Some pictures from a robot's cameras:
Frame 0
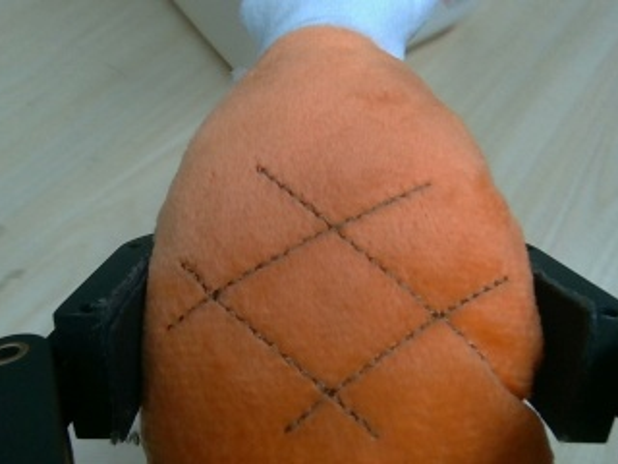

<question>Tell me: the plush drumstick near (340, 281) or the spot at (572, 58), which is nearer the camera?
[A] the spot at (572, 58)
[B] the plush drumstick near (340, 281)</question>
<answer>B</answer>
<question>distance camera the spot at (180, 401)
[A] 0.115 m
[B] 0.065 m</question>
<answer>B</answer>
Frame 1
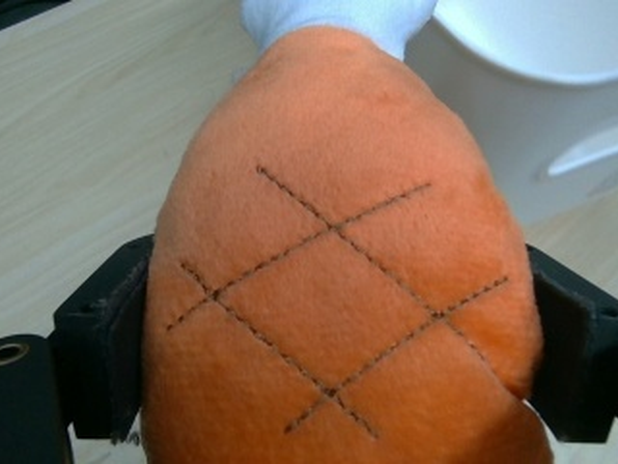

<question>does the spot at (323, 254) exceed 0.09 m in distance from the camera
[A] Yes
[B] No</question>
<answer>B</answer>
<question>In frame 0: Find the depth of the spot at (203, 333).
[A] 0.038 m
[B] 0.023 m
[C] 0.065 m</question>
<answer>C</answer>
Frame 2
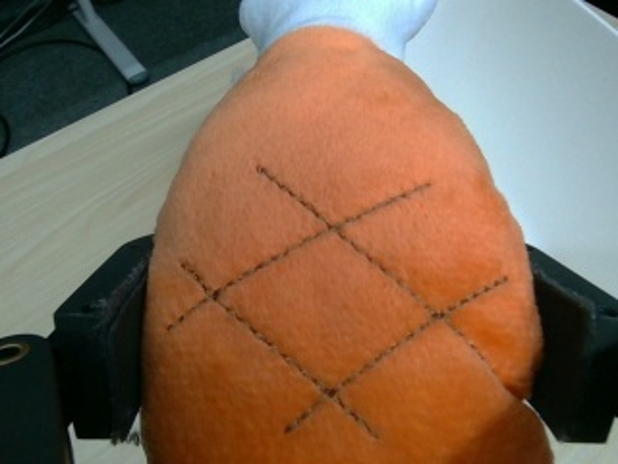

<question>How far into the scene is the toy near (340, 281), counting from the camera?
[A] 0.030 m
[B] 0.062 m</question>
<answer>B</answer>
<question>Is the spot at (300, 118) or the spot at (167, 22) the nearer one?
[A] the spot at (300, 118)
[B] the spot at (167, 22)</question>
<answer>A</answer>
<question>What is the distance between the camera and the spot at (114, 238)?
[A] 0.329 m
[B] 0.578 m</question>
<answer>A</answer>
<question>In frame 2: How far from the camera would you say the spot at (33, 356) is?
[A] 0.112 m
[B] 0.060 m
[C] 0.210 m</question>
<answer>B</answer>
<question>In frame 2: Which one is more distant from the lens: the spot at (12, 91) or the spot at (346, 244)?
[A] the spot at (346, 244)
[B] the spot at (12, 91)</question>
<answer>B</answer>
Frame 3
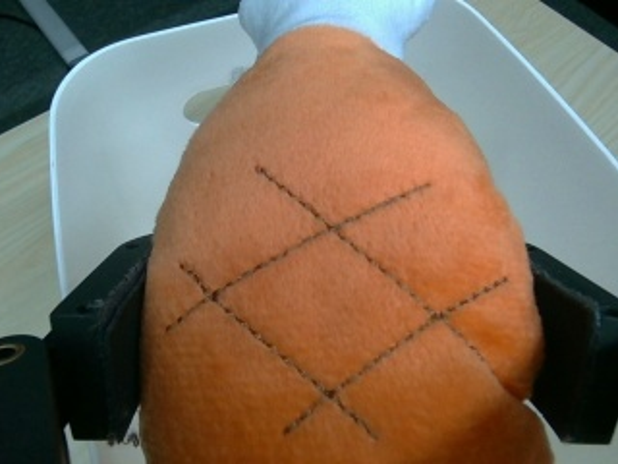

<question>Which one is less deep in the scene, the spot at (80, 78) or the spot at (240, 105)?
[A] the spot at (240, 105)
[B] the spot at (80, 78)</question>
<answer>A</answer>
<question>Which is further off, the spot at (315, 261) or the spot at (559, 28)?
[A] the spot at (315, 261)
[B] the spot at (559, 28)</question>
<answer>B</answer>
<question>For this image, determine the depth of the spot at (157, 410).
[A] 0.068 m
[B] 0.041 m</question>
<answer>A</answer>
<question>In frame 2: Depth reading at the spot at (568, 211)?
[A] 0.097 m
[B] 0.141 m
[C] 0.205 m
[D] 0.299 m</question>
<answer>D</answer>
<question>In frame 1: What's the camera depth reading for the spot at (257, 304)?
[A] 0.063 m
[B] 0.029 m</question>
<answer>A</answer>
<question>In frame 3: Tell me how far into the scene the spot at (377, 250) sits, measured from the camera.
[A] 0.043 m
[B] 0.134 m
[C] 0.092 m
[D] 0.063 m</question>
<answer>D</answer>
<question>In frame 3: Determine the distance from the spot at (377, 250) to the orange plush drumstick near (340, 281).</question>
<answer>0.007 m.</answer>
